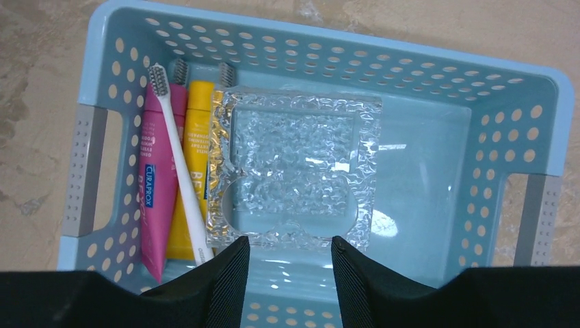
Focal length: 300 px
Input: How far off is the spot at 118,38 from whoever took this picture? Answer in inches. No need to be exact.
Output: It's about 7 in away.
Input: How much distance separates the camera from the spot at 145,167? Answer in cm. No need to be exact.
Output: The spot at 145,167 sits about 22 cm away.
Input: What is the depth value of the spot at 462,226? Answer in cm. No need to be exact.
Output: Somewhere near 25 cm.
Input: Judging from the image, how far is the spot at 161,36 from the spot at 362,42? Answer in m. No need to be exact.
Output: Just about 0.14 m.
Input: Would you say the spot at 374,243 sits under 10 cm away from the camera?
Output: No
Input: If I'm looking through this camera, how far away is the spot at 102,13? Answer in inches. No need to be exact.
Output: I'd estimate 7 in.
